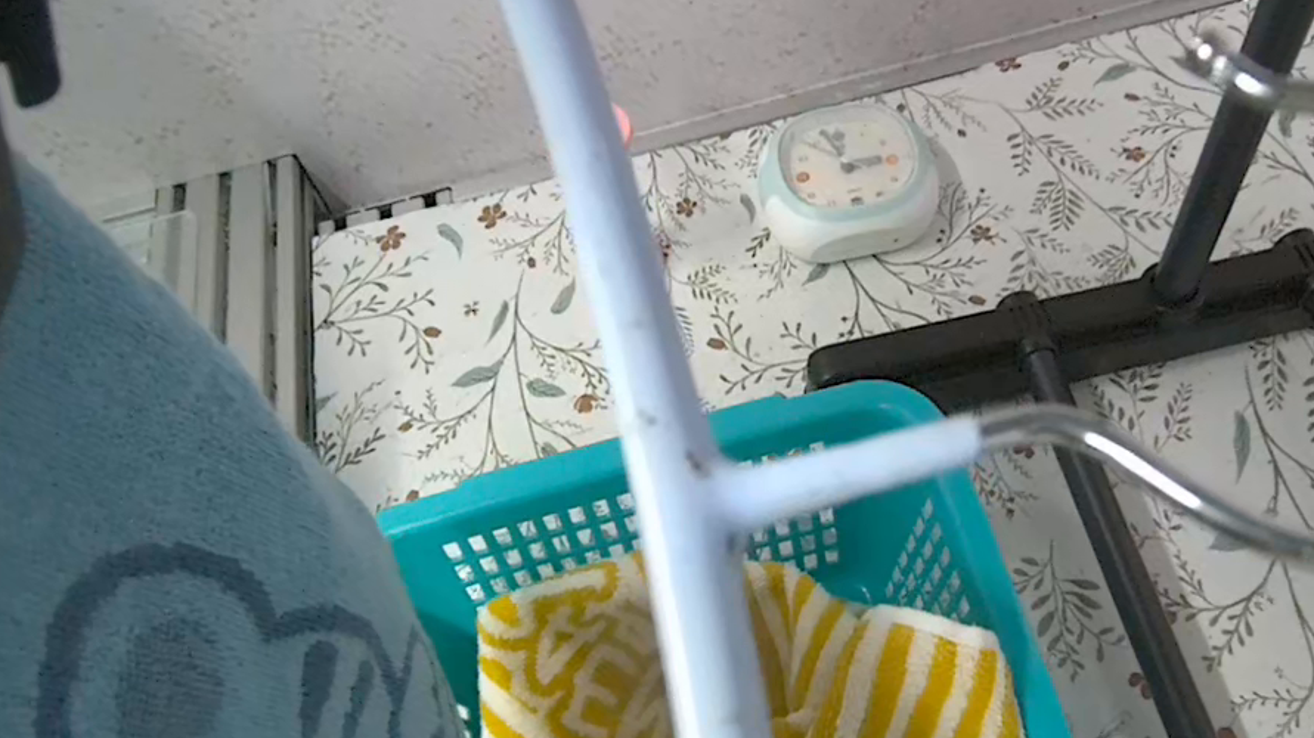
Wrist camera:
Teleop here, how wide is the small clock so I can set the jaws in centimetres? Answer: 10.4
